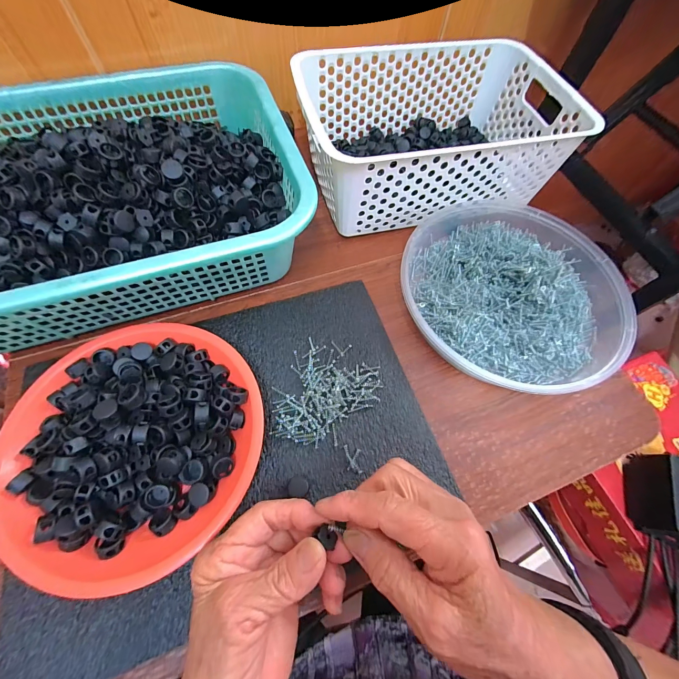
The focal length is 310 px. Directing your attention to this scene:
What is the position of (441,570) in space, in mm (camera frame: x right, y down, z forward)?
(51, 116, 155)

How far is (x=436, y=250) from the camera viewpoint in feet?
1.195

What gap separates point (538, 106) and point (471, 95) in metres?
0.100

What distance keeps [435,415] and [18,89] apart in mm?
561

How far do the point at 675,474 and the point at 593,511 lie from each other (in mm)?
93

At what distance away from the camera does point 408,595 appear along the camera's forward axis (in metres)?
0.158

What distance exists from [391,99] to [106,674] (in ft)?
2.073

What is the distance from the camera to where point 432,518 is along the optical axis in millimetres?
163

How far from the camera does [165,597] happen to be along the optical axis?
0.718 feet

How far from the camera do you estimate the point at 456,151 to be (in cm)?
30.1

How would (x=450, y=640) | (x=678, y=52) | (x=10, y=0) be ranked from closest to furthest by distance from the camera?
(x=450, y=640) → (x=10, y=0) → (x=678, y=52)

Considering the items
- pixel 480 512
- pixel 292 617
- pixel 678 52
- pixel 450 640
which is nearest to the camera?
pixel 450 640

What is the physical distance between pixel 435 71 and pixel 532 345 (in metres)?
0.381

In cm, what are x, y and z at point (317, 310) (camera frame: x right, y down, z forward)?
(-2.4, -3.1, 33.0)

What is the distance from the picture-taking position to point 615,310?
0.323 m

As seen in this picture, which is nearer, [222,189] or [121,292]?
[121,292]

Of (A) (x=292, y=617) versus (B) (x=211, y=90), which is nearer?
(A) (x=292, y=617)

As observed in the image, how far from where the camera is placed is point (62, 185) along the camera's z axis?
0.256 meters

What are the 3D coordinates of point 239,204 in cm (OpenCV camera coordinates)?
(-9.2, -12.5, 28.3)

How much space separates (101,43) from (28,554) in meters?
0.491

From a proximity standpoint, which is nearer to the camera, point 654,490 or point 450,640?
point 450,640

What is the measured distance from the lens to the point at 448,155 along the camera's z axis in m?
0.303

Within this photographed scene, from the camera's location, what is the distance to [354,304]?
0.335 m
